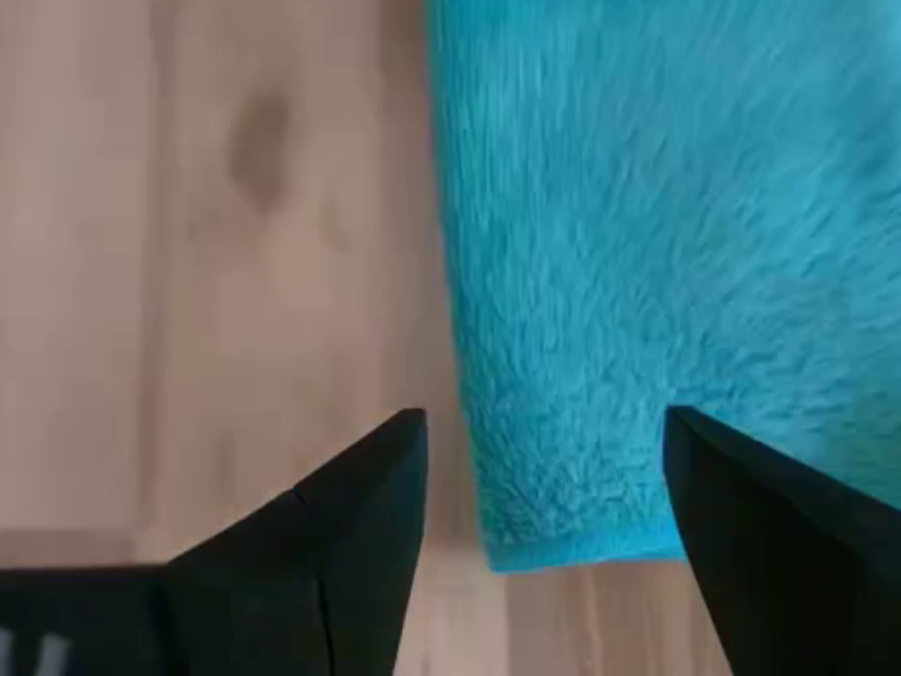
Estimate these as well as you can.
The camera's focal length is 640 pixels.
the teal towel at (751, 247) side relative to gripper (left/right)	right
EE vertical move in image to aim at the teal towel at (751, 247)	up
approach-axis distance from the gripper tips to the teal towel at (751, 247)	6 cm
